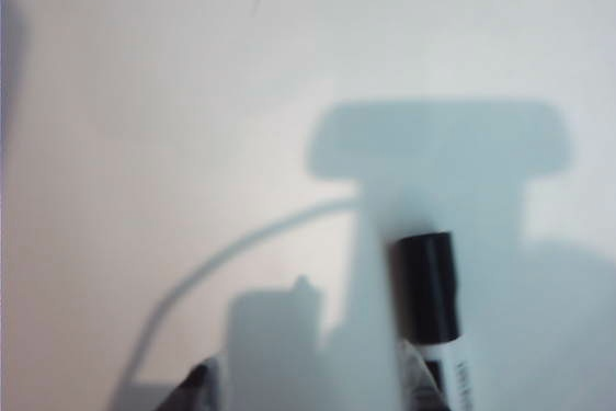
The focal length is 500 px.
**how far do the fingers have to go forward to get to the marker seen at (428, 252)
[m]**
0.051 m.

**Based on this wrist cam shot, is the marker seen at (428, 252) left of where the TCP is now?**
No.

